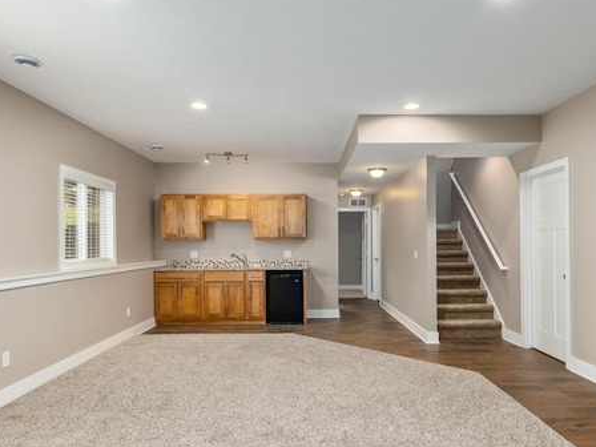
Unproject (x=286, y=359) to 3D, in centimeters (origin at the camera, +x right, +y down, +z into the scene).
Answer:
(-12, 152, 449)

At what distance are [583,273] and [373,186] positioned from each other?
4.77 m

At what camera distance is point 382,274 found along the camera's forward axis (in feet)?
27.5

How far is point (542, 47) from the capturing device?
297 cm

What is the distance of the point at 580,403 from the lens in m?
3.12

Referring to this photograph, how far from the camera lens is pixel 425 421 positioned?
2.82 meters

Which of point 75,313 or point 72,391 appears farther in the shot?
point 75,313

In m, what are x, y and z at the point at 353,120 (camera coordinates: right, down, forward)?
(0.63, -1.16, 4.69)

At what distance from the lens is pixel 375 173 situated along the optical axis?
6085 mm

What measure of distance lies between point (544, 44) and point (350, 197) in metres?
7.16

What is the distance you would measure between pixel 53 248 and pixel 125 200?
1.85 m

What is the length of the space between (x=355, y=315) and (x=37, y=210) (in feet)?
16.7

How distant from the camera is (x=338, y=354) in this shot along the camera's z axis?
4683 millimetres

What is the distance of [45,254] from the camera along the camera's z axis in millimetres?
4139

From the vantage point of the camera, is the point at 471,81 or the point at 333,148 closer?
the point at 471,81

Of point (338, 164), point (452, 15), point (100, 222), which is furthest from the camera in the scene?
point (338, 164)

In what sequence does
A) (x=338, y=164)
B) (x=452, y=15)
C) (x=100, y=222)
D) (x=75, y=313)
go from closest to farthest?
(x=452, y=15) → (x=75, y=313) → (x=100, y=222) → (x=338, y=164)

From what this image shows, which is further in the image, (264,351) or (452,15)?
(264,351)

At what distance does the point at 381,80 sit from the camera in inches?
140

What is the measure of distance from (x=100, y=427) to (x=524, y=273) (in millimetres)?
4664

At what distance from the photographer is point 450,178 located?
7.94 m

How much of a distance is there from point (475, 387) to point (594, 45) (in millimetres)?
2827

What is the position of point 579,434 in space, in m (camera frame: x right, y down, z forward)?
(1.88, 1.41, 2.60)
